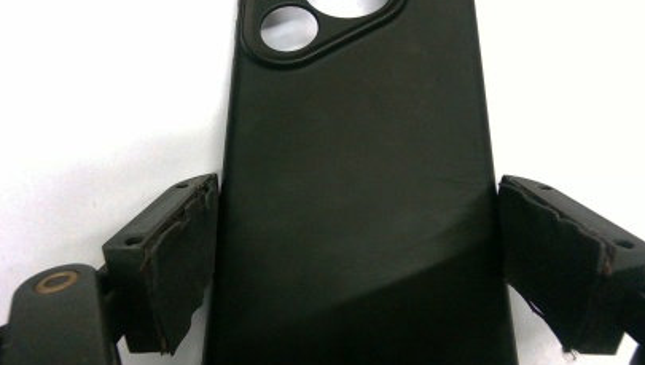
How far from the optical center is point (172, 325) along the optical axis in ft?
0.231

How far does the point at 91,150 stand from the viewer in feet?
0.397

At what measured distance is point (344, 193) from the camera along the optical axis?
0.315 ft

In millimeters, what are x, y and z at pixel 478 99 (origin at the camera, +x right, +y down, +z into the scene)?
(46, -24, 101)

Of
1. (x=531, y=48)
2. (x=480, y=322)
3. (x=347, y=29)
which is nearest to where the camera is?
(x=480, y=322)

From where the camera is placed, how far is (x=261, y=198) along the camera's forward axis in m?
0.097

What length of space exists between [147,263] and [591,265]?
0.269ft

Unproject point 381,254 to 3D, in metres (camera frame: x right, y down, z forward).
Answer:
(0.016, 0.019, 0.092)

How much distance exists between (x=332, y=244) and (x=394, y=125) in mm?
39

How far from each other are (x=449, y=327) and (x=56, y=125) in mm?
144

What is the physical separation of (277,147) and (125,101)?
67 mm

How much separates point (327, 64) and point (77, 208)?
3.77 inches

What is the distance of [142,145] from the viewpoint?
0.121 m

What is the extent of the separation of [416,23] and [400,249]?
7.1 centimetres

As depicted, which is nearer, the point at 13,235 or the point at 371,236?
the point at 371,236

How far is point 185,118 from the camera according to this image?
4.88 inches

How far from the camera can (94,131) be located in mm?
123

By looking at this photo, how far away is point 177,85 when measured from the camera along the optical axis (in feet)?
0.417

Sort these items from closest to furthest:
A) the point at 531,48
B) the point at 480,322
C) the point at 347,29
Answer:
the point at 480,322 < the point at 347,29 < the point at 531,48

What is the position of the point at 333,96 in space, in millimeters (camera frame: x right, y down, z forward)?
(3, -26, 103)

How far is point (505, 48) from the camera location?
13.1 cm
